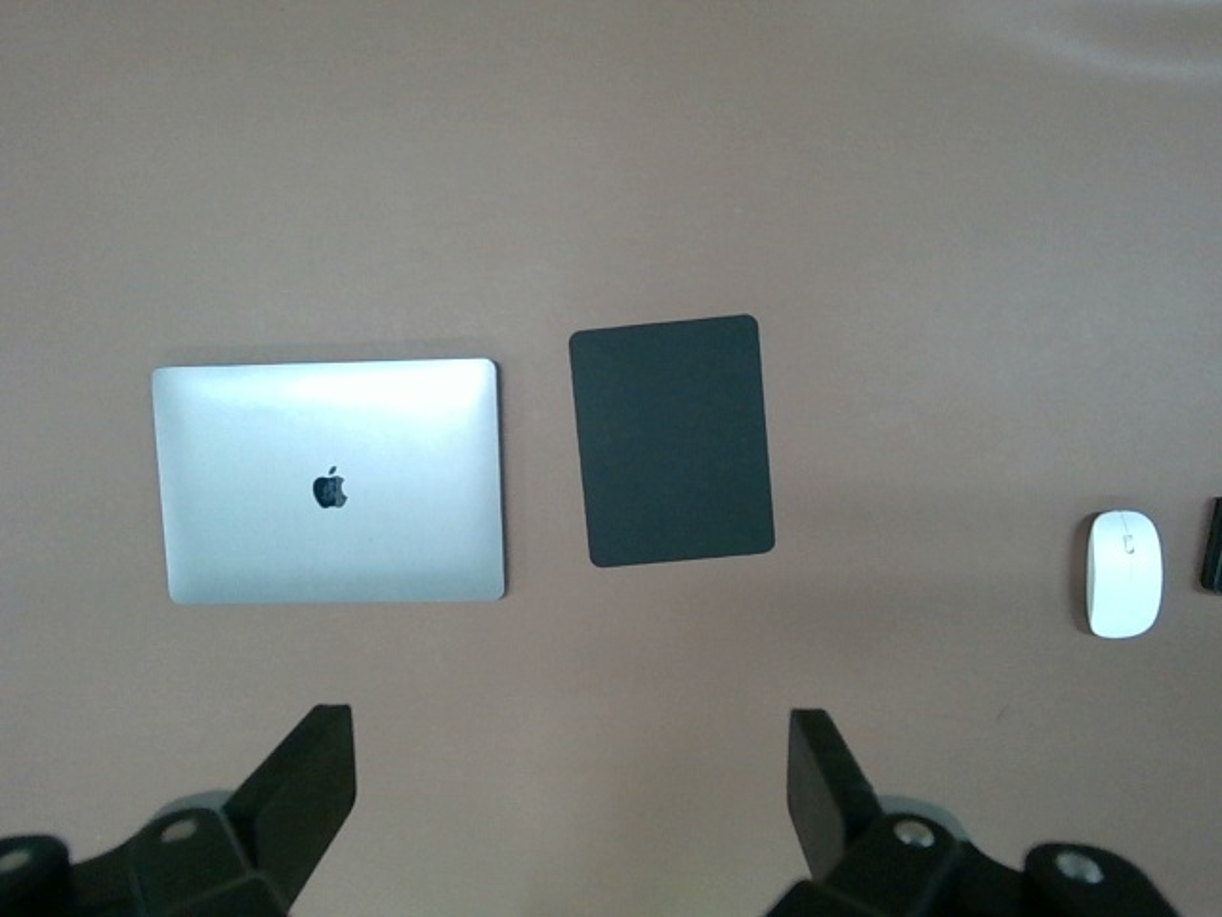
Report the longest visible dimension of the mouse at column 1125, row 572.
114 millimetres

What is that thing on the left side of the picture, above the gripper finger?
It is a closed silver laptop with an Apple logo on its lid.

width of the mouse at column 1125, row 572?
62 millimetres

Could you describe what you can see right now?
A closed silver laptop with an Apple logo, a dark rectangular pad and a white computer mouse are laid out on a plain brownish surface. Part of a black object shows at the right edge, and two black gripper fingers reach in from the bottom.

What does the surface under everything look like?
It is a plain, smooth, brownish-beige surface.

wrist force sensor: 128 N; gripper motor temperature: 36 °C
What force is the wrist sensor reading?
128 N

